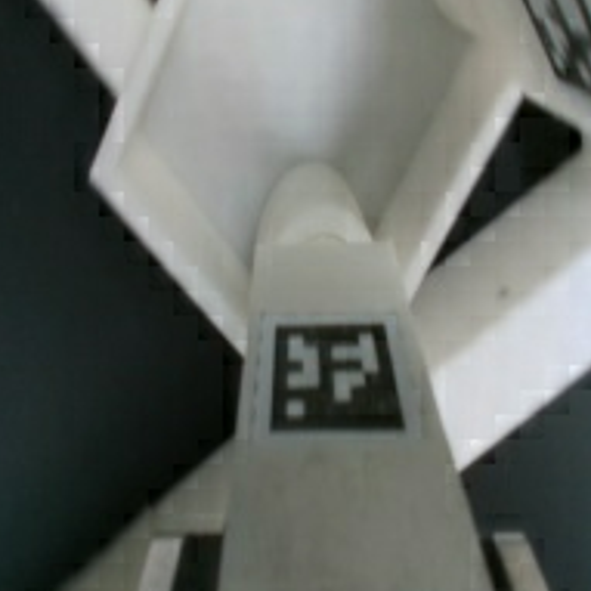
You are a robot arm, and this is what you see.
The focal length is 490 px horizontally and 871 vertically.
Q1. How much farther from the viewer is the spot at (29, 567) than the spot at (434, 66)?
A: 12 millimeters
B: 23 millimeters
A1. B

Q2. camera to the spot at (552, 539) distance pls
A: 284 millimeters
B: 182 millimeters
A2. B

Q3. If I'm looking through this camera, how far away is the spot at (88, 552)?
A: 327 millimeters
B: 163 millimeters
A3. B

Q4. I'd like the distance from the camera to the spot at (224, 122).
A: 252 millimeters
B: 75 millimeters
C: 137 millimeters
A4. C

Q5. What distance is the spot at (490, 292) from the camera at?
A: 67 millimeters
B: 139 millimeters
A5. B

